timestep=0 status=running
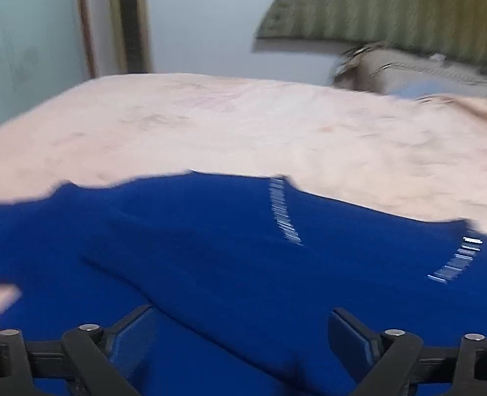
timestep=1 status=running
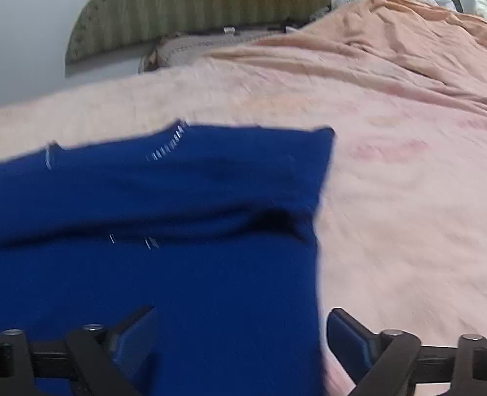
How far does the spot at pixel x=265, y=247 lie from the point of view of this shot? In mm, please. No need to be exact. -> 238
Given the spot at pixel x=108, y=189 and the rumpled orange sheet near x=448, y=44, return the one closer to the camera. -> spot at pixel x=108, y=189
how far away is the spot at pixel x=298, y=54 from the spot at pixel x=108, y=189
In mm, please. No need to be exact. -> 442
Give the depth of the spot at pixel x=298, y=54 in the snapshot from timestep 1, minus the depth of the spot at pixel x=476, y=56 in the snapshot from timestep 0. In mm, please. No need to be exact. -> -573
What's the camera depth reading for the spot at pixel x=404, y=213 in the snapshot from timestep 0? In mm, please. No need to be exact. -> 327
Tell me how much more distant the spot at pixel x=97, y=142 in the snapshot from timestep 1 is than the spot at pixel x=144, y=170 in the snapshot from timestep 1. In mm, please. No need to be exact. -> 86
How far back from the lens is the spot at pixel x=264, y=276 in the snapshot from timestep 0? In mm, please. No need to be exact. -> 261
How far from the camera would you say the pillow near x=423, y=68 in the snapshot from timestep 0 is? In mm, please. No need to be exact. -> 980
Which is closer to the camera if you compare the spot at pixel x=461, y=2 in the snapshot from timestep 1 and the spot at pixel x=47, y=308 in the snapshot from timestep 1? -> spot at pixel x=47, y=308 in the snapshot from timestep 1
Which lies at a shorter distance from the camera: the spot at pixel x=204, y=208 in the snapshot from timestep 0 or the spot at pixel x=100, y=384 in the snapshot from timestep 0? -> spot at pixel x=100, y=384 in the snapshot from timestep 0
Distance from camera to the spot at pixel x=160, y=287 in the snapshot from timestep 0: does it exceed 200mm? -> Yes.
